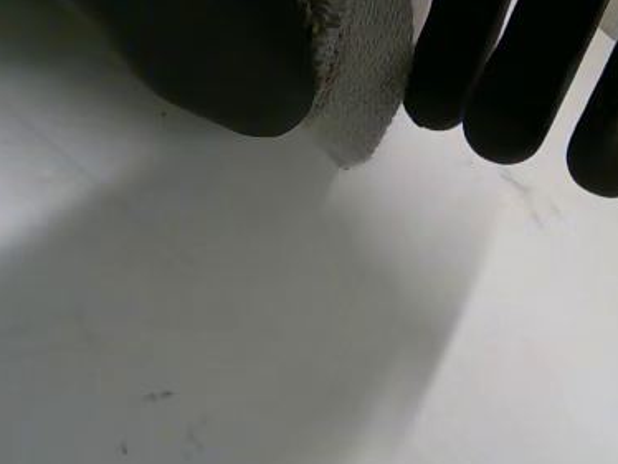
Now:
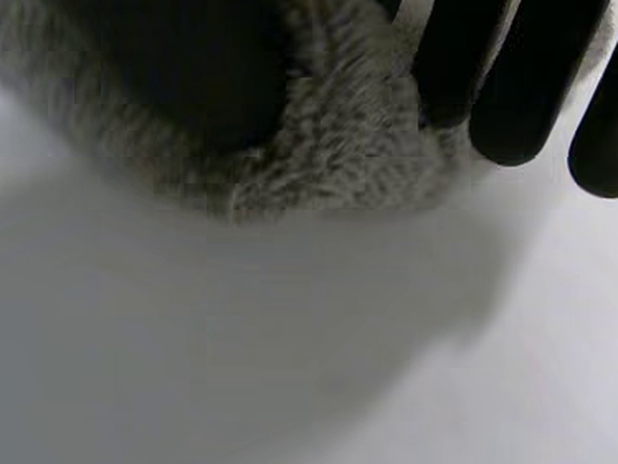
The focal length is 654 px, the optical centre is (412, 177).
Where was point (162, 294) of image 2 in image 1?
out of view
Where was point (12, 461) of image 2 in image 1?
out of view
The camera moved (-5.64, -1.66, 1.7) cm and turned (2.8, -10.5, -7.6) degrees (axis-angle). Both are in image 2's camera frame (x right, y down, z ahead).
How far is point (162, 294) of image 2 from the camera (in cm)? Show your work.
Same point in image 1: out of view, so can't triangulate
Estimated depth ≈ 11.6 cm
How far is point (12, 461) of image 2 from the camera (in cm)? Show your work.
Same point in image 1: out of view, so can't triangulate
Estimated depth ≈ 8.9 cm
